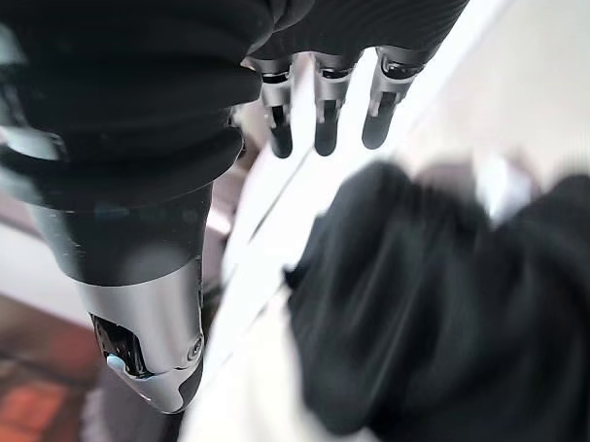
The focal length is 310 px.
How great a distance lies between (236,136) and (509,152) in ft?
1.06

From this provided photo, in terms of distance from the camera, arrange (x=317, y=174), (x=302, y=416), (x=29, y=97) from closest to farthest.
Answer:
(x=29, y=97), (x=302, y=416), (x=317, y=174)

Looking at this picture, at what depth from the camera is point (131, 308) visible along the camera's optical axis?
7.2 cm

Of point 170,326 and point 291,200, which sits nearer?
point 170,326

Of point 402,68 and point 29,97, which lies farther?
point 402,68

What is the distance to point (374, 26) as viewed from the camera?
0.09 meters

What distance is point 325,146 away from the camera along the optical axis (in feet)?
0.59

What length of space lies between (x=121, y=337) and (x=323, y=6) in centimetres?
9.9

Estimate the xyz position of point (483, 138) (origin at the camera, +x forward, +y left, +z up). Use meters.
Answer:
(0.344, -0.202, 0.089)

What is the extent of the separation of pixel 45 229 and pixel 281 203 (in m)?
0.78

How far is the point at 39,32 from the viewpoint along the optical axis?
0.04 meters

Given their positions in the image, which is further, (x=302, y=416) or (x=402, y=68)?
(x=302, y=416)

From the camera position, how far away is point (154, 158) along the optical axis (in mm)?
56

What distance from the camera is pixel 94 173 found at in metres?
0.05

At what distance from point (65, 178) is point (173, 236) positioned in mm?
23

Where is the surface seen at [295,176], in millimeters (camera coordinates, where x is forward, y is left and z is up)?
(838, -3, 123)

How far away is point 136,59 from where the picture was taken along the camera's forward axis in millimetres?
47

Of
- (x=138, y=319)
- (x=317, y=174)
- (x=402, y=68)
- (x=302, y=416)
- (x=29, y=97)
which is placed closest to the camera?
(x=29, y=97)

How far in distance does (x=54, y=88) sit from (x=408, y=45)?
0.10 meters

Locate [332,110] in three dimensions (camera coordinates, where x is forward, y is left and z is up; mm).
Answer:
(161, -19, 57)

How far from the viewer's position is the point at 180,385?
88mm

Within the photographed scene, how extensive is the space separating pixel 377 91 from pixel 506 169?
0.711 ft

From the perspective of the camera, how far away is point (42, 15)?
0.04m
